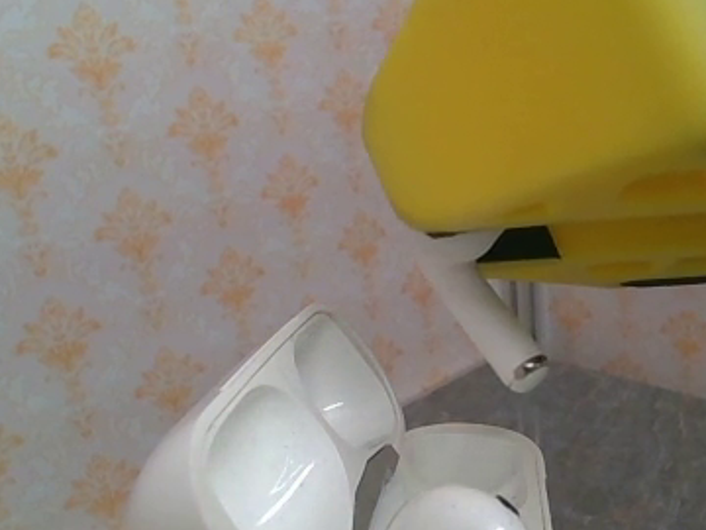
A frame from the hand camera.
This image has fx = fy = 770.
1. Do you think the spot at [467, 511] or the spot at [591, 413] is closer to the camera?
the spot at [467, 511]
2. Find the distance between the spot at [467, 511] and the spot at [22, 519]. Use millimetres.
575 mm
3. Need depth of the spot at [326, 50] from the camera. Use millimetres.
687 mm
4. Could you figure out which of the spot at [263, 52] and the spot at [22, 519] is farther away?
the spot at [263, 52]
